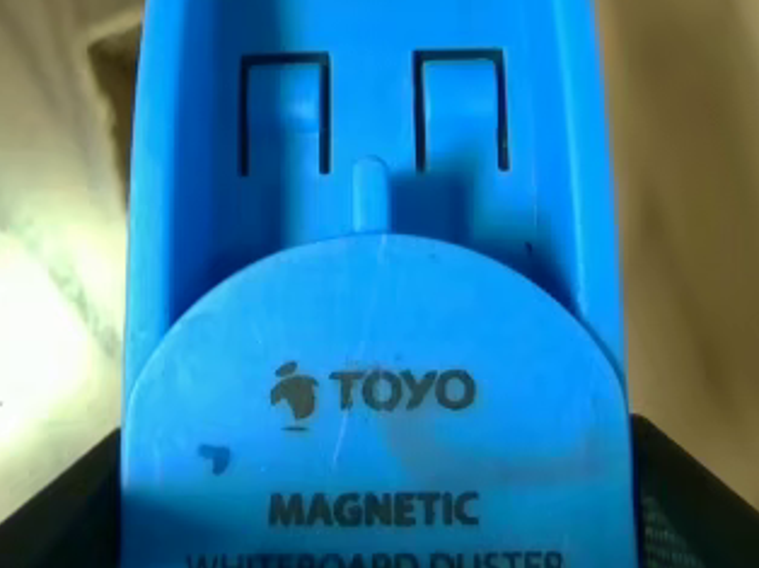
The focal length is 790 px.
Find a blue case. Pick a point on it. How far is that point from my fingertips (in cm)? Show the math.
Where the fingertips would meet: pixel (387, 480), depth ≈ 9.5 cm
Blue case: pixel (378, 453), depth ≈ 7.3 cm
Ahead = object depth − fingertip depth = 7.3 − 9.5 = -2.2 cm
Right of the fingertips ≈ -0.1 cm
Down from the fingertips ≈ -1.1 cm
Straight-line distance = √(ahead² + right² + down²) = √((-2.2)² + (-0.1)² + (-1.1)²) = 2.5 cm
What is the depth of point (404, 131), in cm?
9.2
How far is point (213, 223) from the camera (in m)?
0.088
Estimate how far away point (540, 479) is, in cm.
7.2
